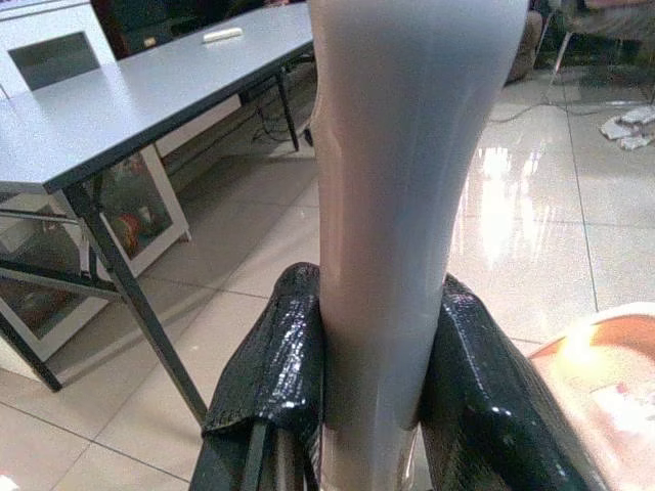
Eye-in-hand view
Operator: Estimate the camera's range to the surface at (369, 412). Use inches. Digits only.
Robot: 2.9
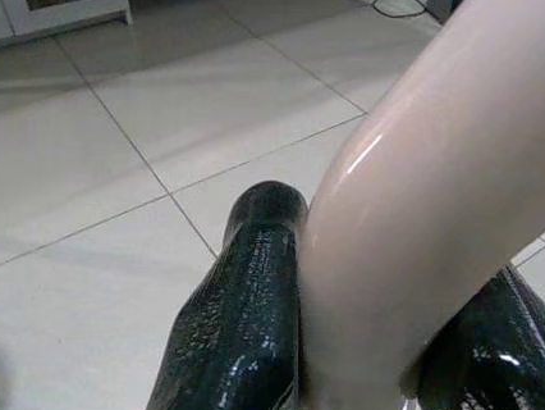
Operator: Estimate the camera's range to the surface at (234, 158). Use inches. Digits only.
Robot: 42.5
